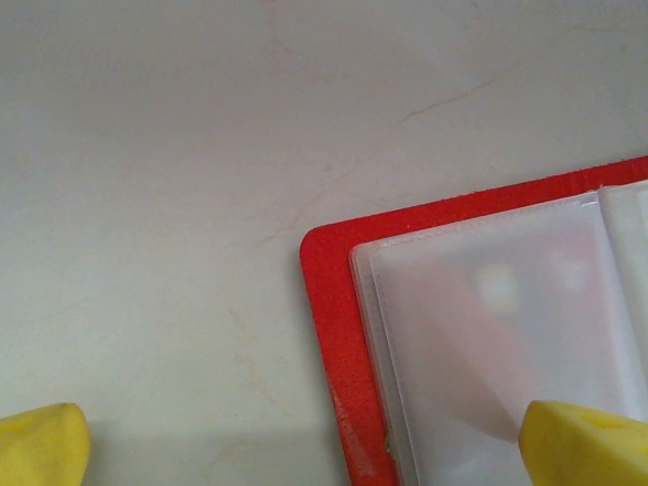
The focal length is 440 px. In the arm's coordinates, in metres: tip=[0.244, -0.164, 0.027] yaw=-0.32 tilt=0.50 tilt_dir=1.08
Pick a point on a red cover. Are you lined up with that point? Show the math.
Red cover: pixel (325, 248)
Where the gripper would land: (298, 407)
Error right in the image ≈ 0.007 m
Error up in the image ≈ 0.038 m
Image right, in the arm's axes = (cos(yaw), sin(yaw)) = (cos(-0.32), sin(-0.32)) = (0.949, -0.315)
Image up, in the arm's axes = (-sin(yaw), cos(yaw)) = (0.315, 0.949)
Move = error right × image right + error up × image up = 0.007 × (0.949, -0.315) + 0.038 × (0.315, 0.949) = (0.019, 0.034) m
Target = tip + move = (0.244, -0.164) + (0.019, 0.034) = (0.263, -0.130) m
Distance to move = √(0.019² + 0.034²) = 0.039 m
Lined up (within 0.02 m)? 0.039 ≥ 0.02, so no
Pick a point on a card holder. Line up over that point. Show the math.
Card holder: pixel (495, 313)
Where the gripper would land: (298, 407)
Error right in the image ≈ 0.051 m
Error up in the image ≈ 0.022 m
Image right, in the arm's axes = (cos(yaw), sin(yaw)) = (cos(-0.32), sin(-0.32)) = (0.949, -0.315)
Image up, in the arm's axes = (-sin(yaw), cos(yaw)) = (0.315, 0.949)
Move = error right × image right + error up × image up = 0.051 × (0.949, -0.315) + 0.022 × (0.315, 0.949) = (0.055, 0.005) m
Target = tip + move = (0.244, -0.164) + (0.055, 0.005) = (0.299, -0.159) m
Distance to move = √(0.055² + 0.005²) = 0.055 m
Lined up already (within 0.02 m)? 0.055 ≥ 0.02, so no
